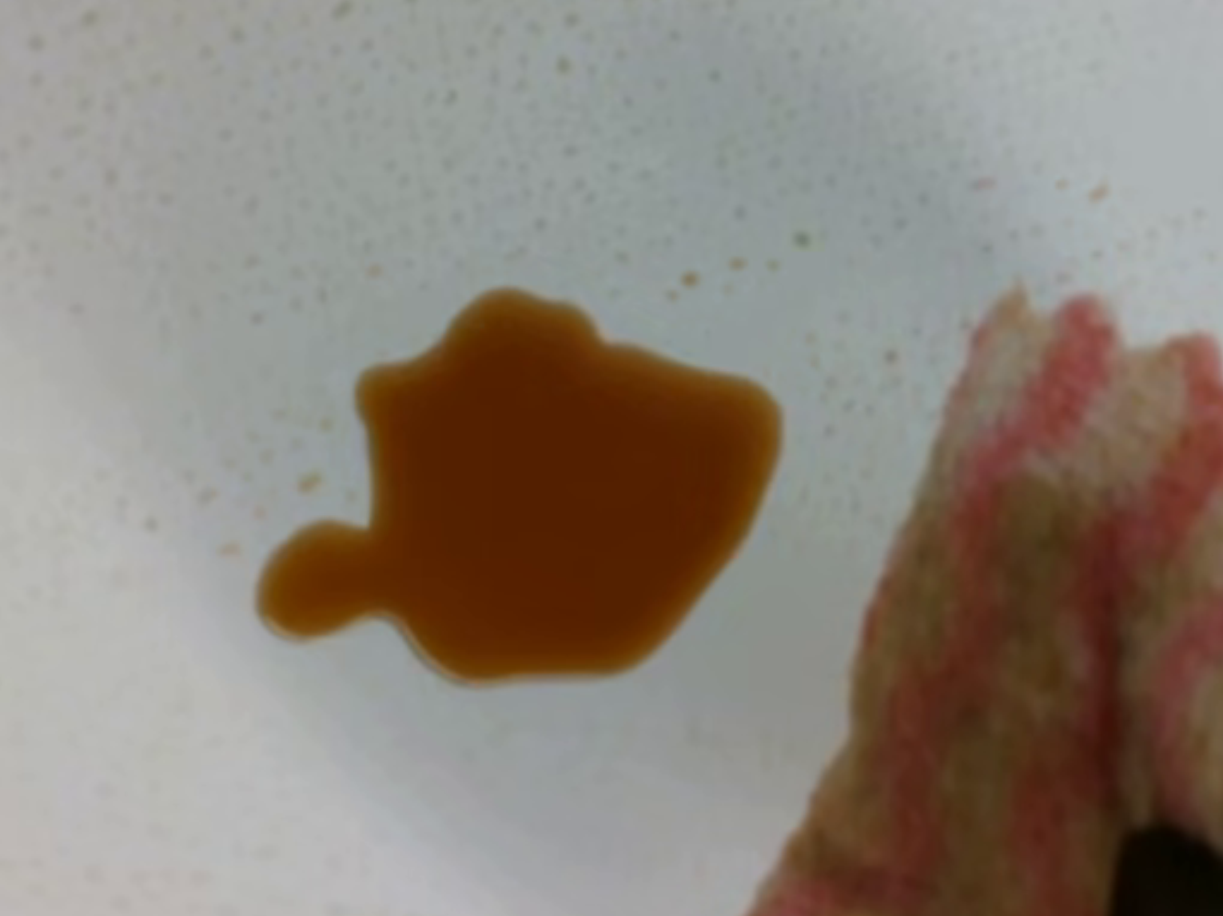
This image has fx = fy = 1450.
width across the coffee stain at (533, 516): 50 mm.
